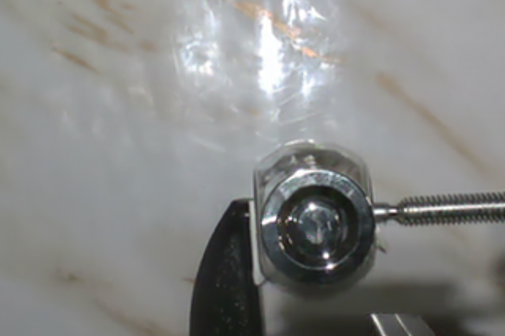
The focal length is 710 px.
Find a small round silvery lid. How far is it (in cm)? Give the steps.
Location: (317, 221)
Edge pixels: (317, 169), (317, 286)
Size in pixels = 286 - 169 = 117 px
True size ~ 5.5 cm
Depth = focal length * true size / size in pixels = 710 * 5.5 / 117 = 33.4 cm
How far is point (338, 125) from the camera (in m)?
0.407
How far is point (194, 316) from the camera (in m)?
0.392
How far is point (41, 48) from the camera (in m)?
0.408
